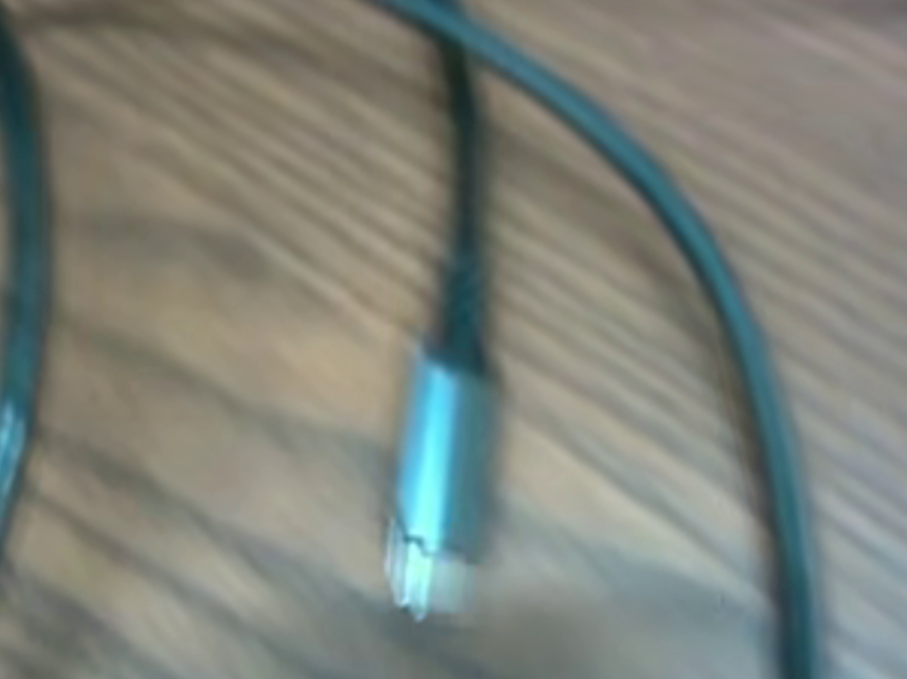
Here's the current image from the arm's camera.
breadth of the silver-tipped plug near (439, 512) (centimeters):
1.1
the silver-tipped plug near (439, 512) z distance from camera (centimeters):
11.4
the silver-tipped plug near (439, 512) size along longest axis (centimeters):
3.1
